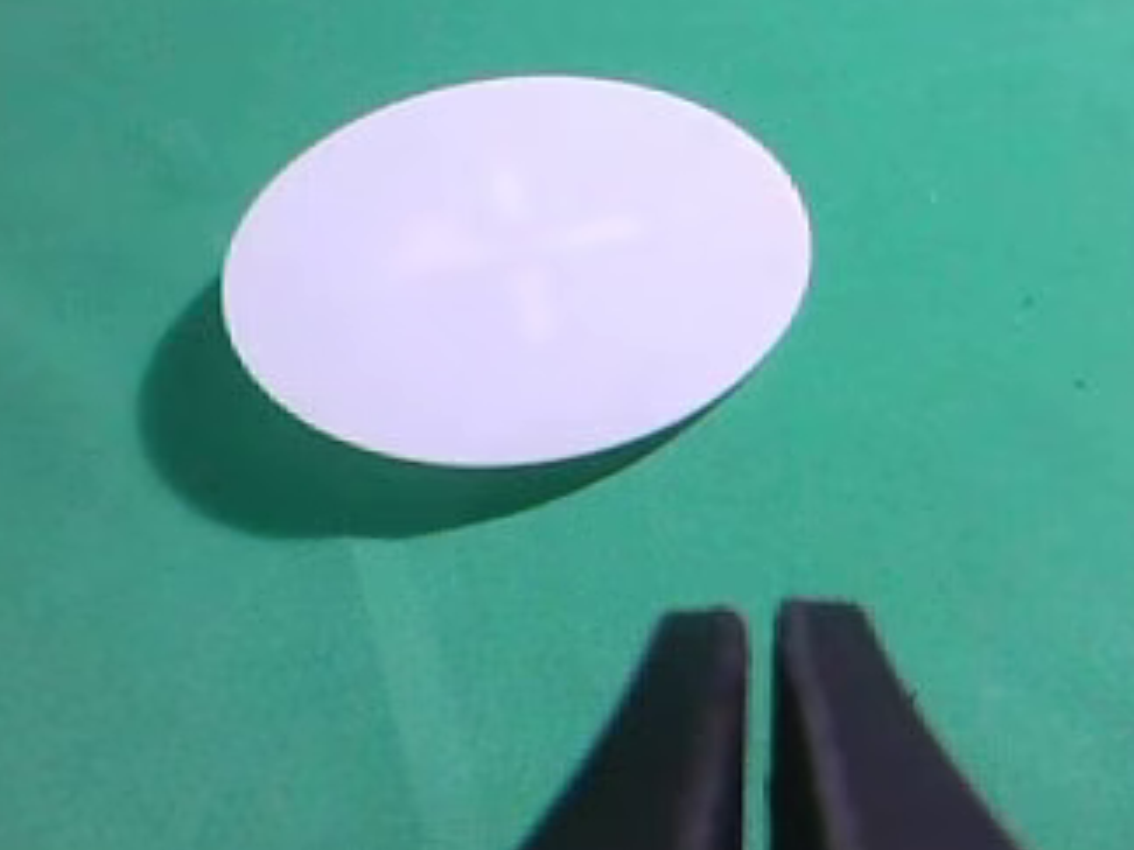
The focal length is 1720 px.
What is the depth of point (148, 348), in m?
0.358
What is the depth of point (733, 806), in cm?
9.1
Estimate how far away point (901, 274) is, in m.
0.336
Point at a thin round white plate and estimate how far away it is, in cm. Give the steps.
Pixel: (530, 271)
Opposite edges: (225, 271), (806, 271)
Apparent span = 806 - 225 = 581 px
Real span ~ 11.7 cm
Depth = focal length * real span / apparent span = 1720 * 11.7 / 581 = 34.6 cm
